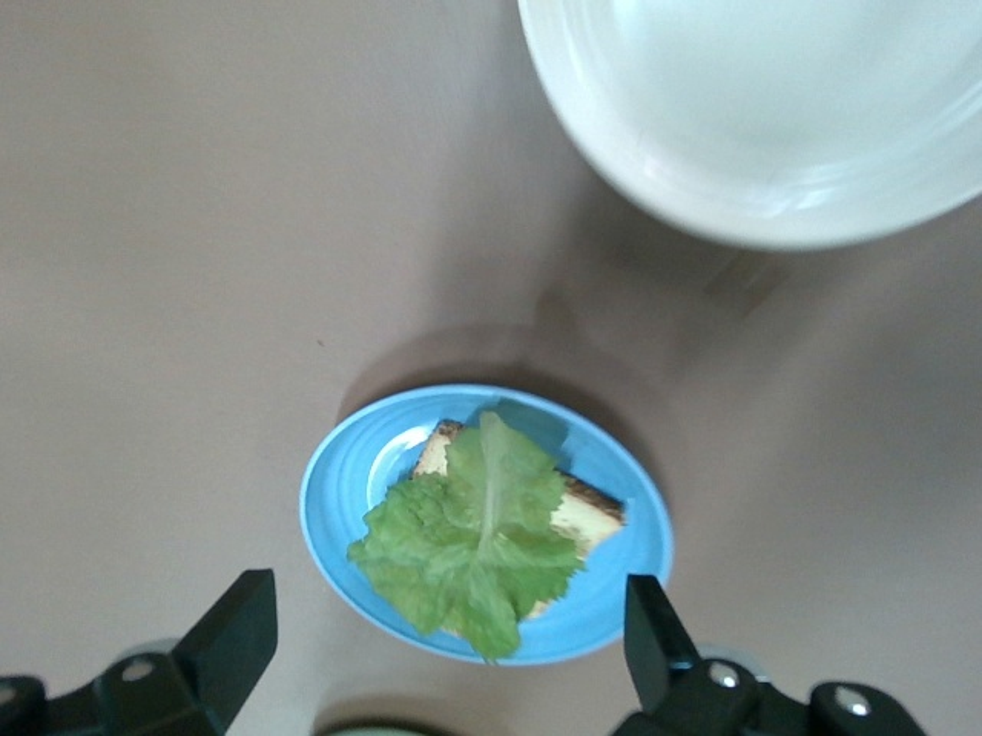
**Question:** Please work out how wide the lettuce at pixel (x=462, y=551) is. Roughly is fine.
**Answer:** Around 10 cm across.

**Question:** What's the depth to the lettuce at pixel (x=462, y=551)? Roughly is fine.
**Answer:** 30 cm, roughly.

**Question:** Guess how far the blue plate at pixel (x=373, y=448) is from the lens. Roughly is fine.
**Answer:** The depth is 31 cm.

